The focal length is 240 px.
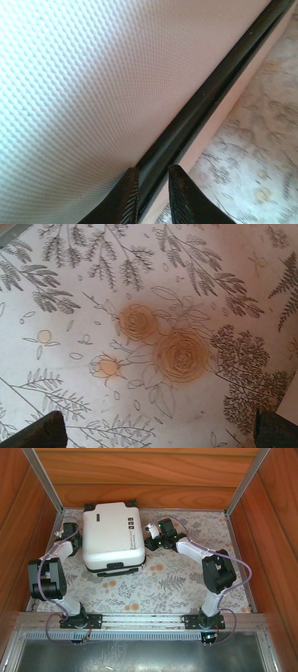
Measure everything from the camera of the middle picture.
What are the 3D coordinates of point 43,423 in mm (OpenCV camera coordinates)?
(-36, 29, 81)

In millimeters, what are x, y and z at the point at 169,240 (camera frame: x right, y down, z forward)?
(16, -73, 184)

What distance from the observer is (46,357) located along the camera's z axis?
0.545 ft

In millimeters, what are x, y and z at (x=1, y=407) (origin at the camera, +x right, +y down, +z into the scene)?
(-97, 47, 158)

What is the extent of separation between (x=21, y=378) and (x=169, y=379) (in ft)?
0.331

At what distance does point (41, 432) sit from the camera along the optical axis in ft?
0.254

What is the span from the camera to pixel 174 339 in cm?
17.2

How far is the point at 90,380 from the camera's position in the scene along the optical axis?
0.166 metres

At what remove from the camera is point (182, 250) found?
184 millimetres

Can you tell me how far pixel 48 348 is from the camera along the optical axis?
16.7 centimetres

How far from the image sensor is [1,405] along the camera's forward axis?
0.158 metres

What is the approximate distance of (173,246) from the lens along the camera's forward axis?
0.183 metres

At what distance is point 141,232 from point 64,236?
0.057 m

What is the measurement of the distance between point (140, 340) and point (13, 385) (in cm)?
9.0

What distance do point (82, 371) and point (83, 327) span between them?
0.031 m

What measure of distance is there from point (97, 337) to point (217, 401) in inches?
3.79

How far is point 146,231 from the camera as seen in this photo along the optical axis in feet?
0.603

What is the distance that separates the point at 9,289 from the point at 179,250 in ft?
0.416
